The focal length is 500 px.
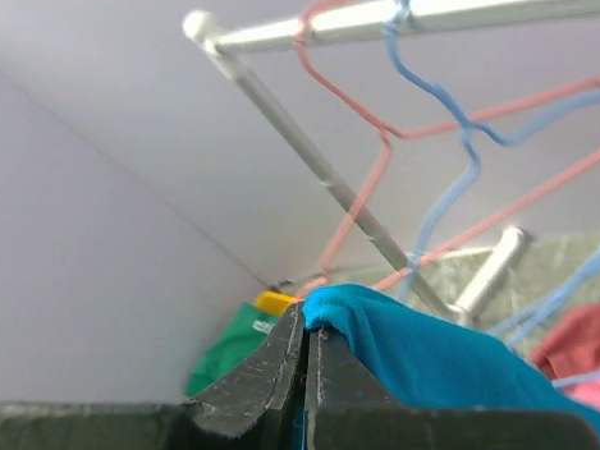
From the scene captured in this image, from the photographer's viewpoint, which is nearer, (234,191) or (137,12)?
(137,12)

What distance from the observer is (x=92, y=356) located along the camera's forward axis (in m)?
0.882

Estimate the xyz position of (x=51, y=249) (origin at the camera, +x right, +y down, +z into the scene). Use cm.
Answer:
(-42.2, 4.3, 87.6)

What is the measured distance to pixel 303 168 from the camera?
0.862 metres

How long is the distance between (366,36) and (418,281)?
1.567 feet

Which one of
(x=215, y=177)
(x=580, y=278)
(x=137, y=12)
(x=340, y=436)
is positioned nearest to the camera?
(x=340, y=436)

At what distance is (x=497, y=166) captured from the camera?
0.717m

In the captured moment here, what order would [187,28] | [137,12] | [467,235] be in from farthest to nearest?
[467,235] → [137,12] → [187,28]

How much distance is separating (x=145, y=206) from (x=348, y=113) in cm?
49.0

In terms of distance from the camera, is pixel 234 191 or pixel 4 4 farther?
pixel 234 191

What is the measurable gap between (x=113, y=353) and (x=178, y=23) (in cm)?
57.0

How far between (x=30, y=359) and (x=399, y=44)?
2.400 ft

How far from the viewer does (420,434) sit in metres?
0.031

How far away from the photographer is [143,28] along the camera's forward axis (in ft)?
2.420

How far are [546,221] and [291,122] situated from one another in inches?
18.20

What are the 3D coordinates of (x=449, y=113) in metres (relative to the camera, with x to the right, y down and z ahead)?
(0.204, -0.152, 0.680)

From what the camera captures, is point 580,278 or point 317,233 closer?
point 580,278

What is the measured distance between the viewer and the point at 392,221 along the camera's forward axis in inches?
35.47

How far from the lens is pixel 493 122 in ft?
2.173

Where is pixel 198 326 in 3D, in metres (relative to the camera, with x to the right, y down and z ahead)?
(-0.209, 0.212, 1.049)

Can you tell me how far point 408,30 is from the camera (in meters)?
0.232

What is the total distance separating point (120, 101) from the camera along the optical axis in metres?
0.870

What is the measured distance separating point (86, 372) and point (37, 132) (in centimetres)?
42.7
